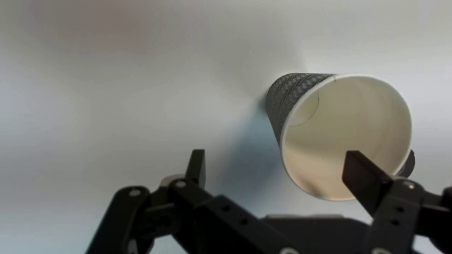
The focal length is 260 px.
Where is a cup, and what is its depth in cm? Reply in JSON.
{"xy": [368, 127], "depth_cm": 19.4}
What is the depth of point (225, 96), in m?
0.281
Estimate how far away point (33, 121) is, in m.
0.278
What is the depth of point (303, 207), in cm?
33.4
